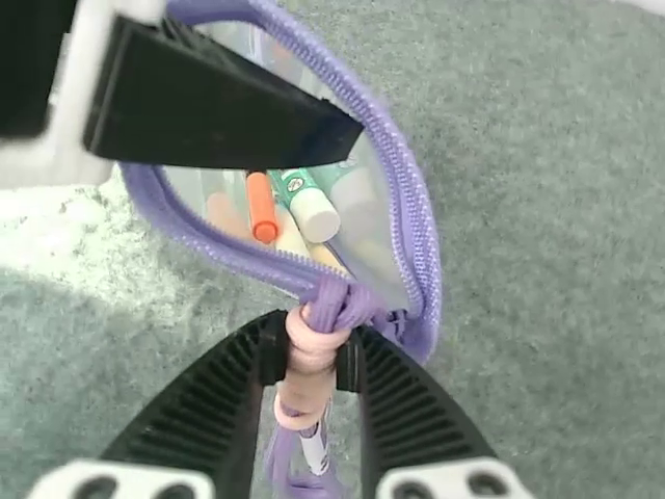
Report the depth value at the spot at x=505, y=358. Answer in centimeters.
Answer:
The distance between the lens and the spot at x=505, y=358 is 29.2 cm.
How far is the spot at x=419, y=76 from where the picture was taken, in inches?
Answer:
The spot at x=419, y=76 has a depth from the camera of 14.7 in.
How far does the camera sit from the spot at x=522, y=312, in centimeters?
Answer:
The camera sees the spot at x=522, y=312 at a depth of 30.3 cm.
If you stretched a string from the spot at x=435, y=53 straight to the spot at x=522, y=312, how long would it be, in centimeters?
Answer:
The distance of the spot at x=435, y=53 from the spot at x=522, y=312 is about 22.0 cm.
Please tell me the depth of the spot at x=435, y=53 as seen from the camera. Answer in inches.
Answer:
Along the camera's viewing axis, the spot at x=435, y=53 is 15.1 in out.
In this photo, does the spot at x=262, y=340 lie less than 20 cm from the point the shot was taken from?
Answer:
Yes
